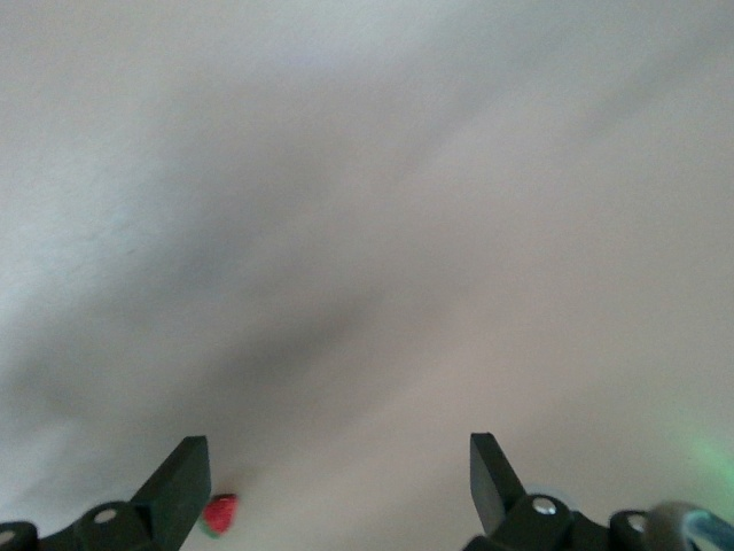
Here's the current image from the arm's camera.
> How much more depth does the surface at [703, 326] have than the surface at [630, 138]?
3.3 inches
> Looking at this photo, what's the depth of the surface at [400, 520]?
17.8 inches
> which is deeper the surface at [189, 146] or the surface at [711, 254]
The surface at [711, 254]
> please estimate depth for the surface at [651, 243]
13.0 inches
